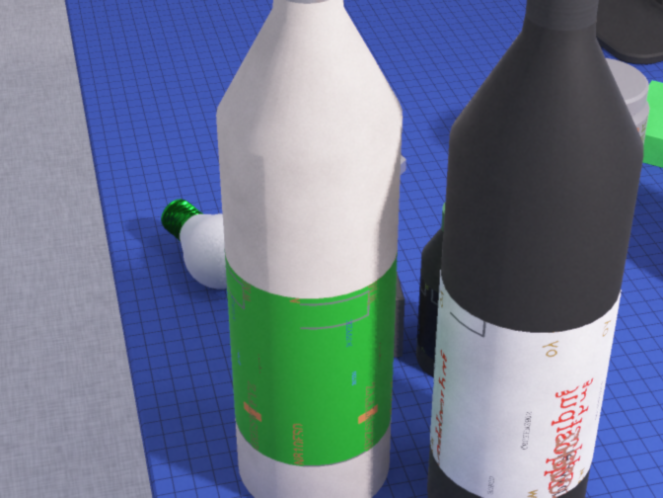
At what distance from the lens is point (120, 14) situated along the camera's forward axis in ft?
3.959

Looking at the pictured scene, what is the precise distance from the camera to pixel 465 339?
60.8 cm

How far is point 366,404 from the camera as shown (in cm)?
66.2

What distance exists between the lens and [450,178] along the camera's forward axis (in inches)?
22.80

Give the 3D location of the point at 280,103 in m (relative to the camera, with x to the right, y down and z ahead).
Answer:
(-0.023, -0.065, 0.559)

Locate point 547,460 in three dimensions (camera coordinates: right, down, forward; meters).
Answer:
(0.109, 0.107, 0.637)

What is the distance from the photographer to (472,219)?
0.568 m

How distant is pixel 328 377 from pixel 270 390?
0.033 m

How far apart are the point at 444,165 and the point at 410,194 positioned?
4.9 cm

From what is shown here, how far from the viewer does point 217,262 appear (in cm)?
83.1

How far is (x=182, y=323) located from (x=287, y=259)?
10.07 inches

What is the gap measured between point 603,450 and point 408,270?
204 millimetres

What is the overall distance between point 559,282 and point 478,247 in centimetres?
4.0

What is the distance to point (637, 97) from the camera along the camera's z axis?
879 mm

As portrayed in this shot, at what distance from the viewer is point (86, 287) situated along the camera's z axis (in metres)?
2.178

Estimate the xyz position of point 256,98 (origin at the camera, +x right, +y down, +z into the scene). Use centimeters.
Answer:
(-3.4, -6.7, 56.5)

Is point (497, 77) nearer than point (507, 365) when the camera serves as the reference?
Yes

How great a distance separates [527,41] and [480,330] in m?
0.140

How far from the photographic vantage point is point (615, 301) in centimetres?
60.2
